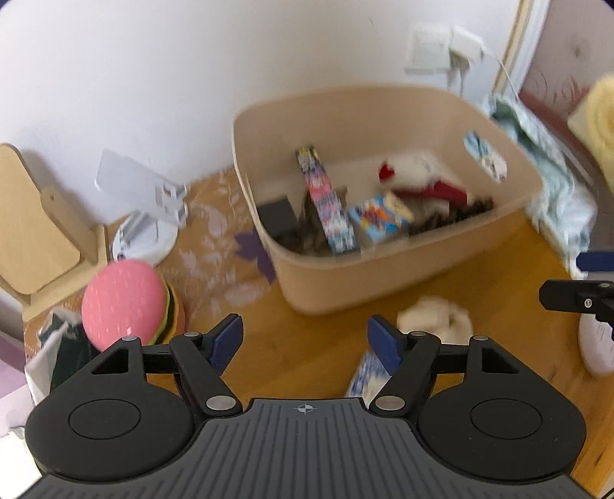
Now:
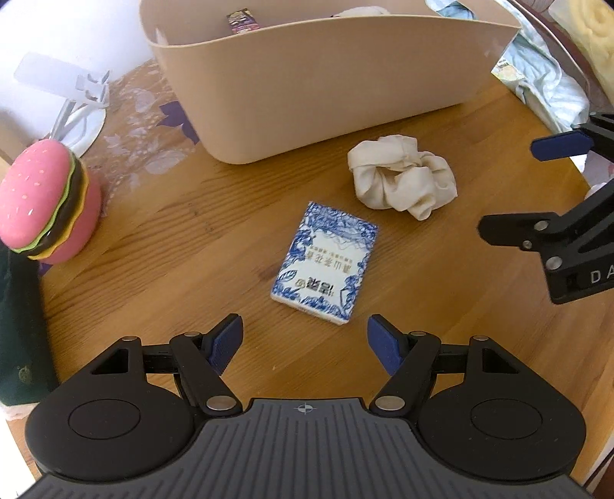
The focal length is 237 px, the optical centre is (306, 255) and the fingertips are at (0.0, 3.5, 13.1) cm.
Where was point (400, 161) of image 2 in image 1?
[432, 327]
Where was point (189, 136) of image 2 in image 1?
[264, 273]
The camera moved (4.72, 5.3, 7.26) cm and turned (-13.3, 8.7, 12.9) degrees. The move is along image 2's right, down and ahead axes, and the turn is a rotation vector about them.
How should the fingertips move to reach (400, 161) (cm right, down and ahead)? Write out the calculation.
Match in image 1: (432, 327)
Lens distortion: too large to triangulate
Depth ≈ 14.2 cm
Right of the camera ≈ 6.3 cm
Down from the camera ≈ -6.3 cm
Offset = (right, down, depth) - fingertips = (6.3, -6.3, 14.2) - (0.0, 3.5, 13.1) = (6.3, -9.8, 1.1) cm
If I closed now, would that point be between the fingertips? no
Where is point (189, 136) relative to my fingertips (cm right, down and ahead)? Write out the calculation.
Match in image 1: (264, 273)
Lens distortion: too large to triangulate
Depth ≈ 17.7 cm
Right of the camera ≈ -10.7 cm
Down from the camera ≈ -10.9 cm
Offset = (right, down, depth) - fingertips = (-10.7, -10.9, 17.7) - (0.0, 3.5, 13.1) = (-10.7, -14.4, 4.6) cm
If I closed now, would that point be between the fingertips? no
